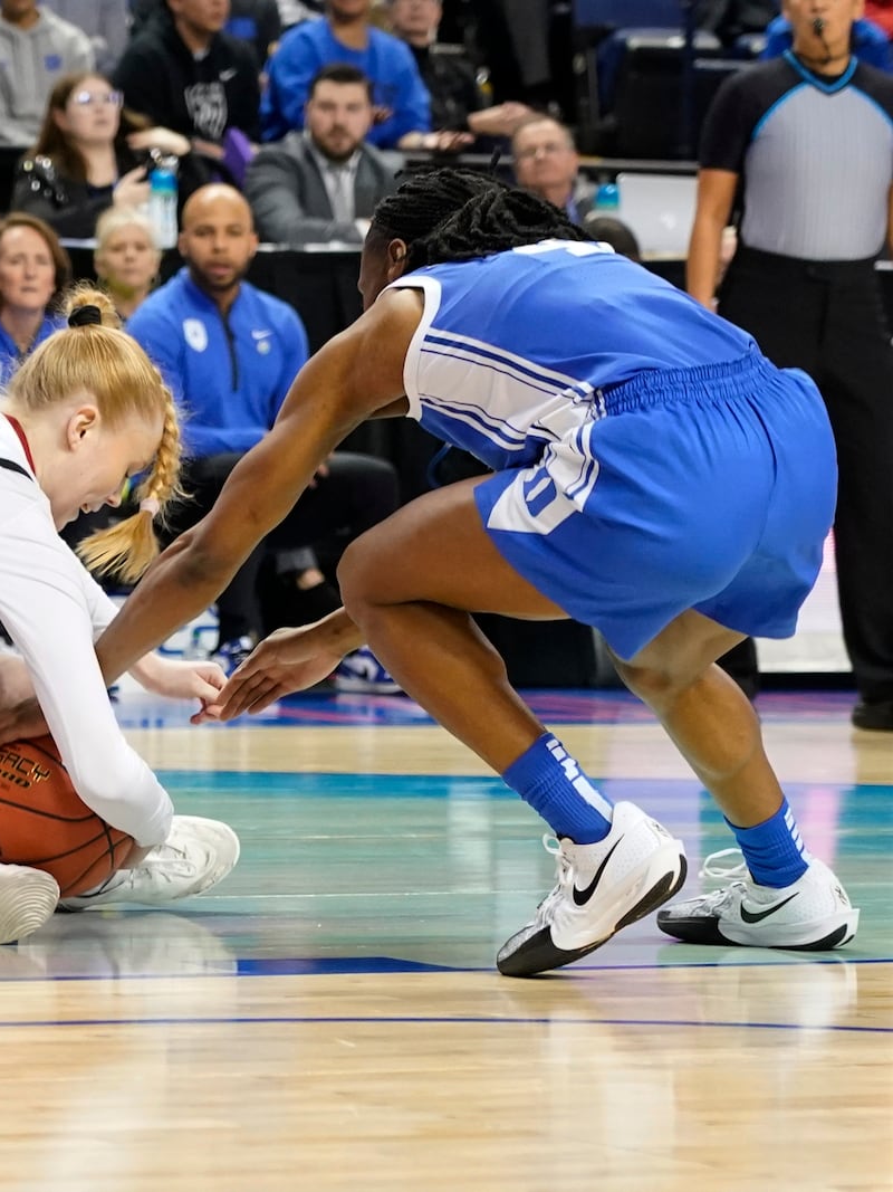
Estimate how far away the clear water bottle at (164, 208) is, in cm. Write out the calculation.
Edge pixels: (163, 157), (163, 250)
Physical span ~ 36.7 cm
Span in pixels = 250 - 157 = 93 px
Focal length ~ 4660 px
Depth = focal length * physical span / span in pixels = 4660 * 36.7 / 93 = 1838.9 cm
